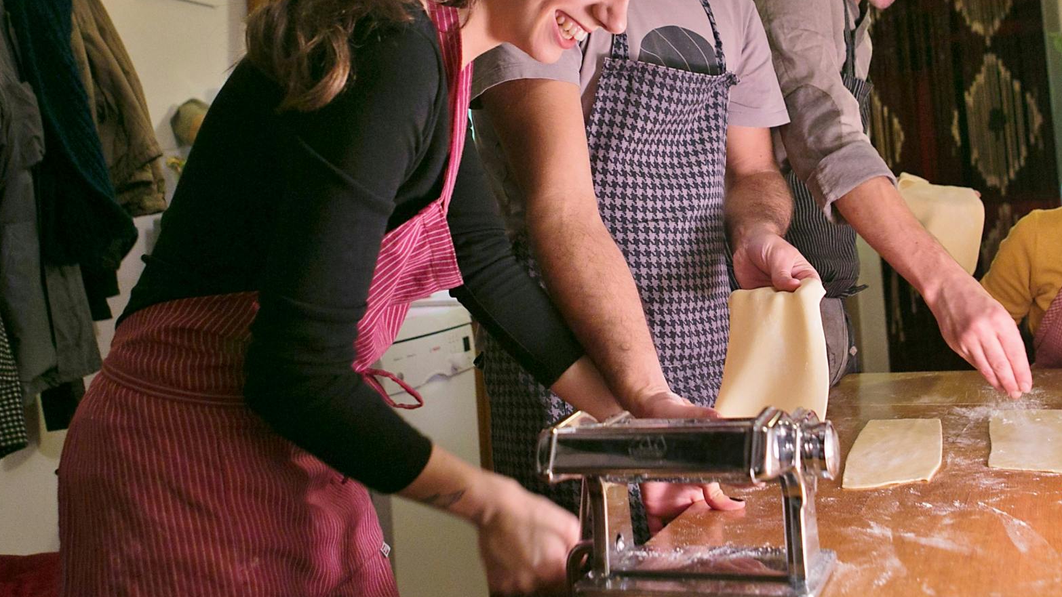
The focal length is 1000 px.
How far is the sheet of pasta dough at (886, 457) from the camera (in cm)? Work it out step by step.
Endpoints: (847, 455), (942, 454)
True span ≈ 12.3 cm
Apparent span = sqrt((942 - 847)^2 + (455 - 454)^2) = 95 px
Distance from the camera = focal length * true span / apparent span = 1000 * 12.3 / 95 = 129.5 cm
